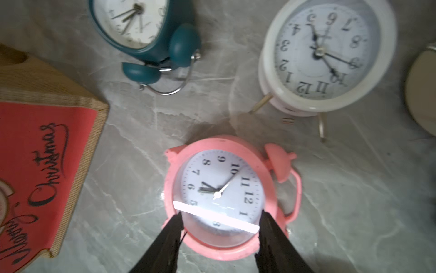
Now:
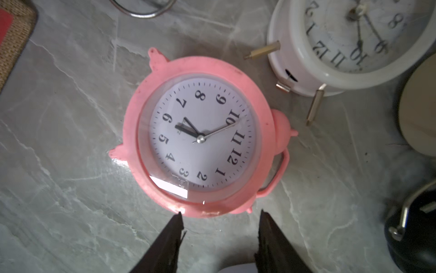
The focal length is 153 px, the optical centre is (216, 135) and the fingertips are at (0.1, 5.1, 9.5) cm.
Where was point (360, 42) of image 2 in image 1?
[332, 70]
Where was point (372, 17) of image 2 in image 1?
[334, 48]
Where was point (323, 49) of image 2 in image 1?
[306, 85]
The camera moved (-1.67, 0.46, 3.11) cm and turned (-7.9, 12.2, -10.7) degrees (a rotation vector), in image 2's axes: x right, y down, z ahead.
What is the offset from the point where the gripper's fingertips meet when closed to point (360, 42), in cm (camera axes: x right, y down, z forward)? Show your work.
Match in image 1: (332, 70)
Lens distortion: small
With the camera's turn undone = (332, 70) rotated by (7.9, -12.2, 10.7) degrees = (303, 73)
Parallax in x = 303 - 360 = -57 px
Pixels from centre = 303 - 216 = 87 px
Depth = (focal length * move right - pixels from centre * move ahead) / parallax = (153 * (-1.67) - 87 * 3.11) / (-57) = (-255.51 - 270.57) / (-57) = -526.08 / (-57) = 9.2 cm
Right of the camera ~ 8.7 cm
Down from the camera ~ -5.3 cm
From the fingertips = (right, down, depth) - fingertips = (8.7, -5.3, 9.2) - (0.1, 5.1, 9.5) = (8.6, -10.4, -0.3) cm
Between the fingers? no
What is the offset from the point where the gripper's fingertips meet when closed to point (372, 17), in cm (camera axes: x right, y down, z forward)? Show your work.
Match in image 1: (334, 48)
Lens distortion: small
With the camera's turn undone = (334, 48) rotated by (7.9, -12.2, 10.7) degrees = (310, 53)
Parallax in x = 310 - 372 = -62 px
Pixels from centre = 310 - 216 = 94 px
Depth = (focal length * move right - pixels from centre * move ahead) / parallax = (153 * (-1.67) - 94 * 3.11) / (-62) = (-255.51 - 292.34) / (-62) = -547.85 / (-62) = 8.8 cm
Right of the camera ~ 9.0 cm
Down from the camera ~ -6.4 cm
From the fingertips = (right, down, depth) - fingertips = (9.0, -6.4, 8.8) - (0.1, 5.1, 9.5) = (8.9, -11.5, -0.7) cm
Between the fingers? no
